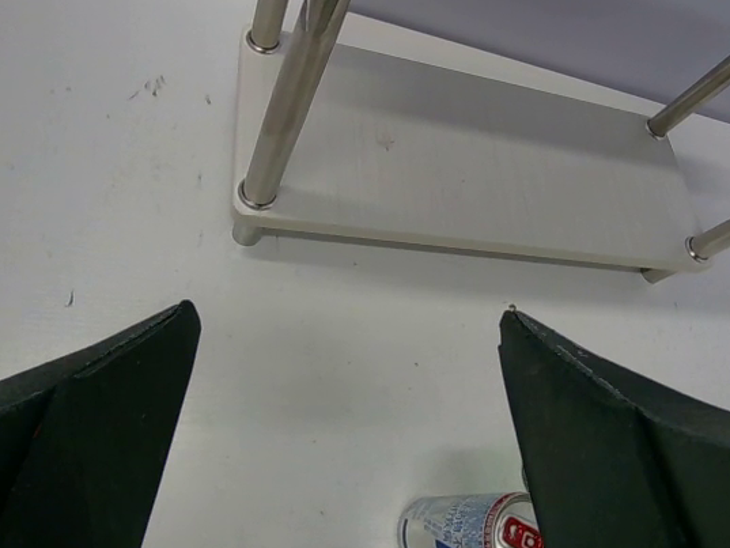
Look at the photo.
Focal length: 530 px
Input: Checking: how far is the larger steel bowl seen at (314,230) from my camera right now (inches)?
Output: This image doesn't seem to have a larger steel bowl in it.
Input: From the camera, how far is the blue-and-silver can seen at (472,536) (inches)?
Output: roughly 12.3 inches
